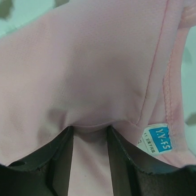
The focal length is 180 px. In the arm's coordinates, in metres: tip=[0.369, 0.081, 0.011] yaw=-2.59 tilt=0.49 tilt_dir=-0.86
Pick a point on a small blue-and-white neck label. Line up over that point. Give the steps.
Small blue-and-white neck label: pixel (158, 138)
Spot straight below the gripper: (90, 127)
Error right in the picture ≈ 0.059 m
Error up in the picture ≈ -0.008 m
Picture right, in the arm's axes = (cos(yaw), sin(yaw)) = (cos(-2.59), sin(-2.59)) = (-0.852, -0.524)
Picture up, in the arm's axes = (-sin(yaw), cos(yaw)) = (0.524, -0.852)
Move = error right × picture right + error up × picture up = 0.059 × (-0.852, -0.524) + (-0.008) × (0.524, -0.852) = (-0.054, -0.024) m
Target = tip + move = (0.369, 0.081) + (-0.054, -0.024) = (0.315, 0.057) m
Distance to move = √((-0.054)² + (-0.024)²) = 0.059 m
Lined up to begin with (within 0.02 m)? 0.059 ≥ 0.02, so no
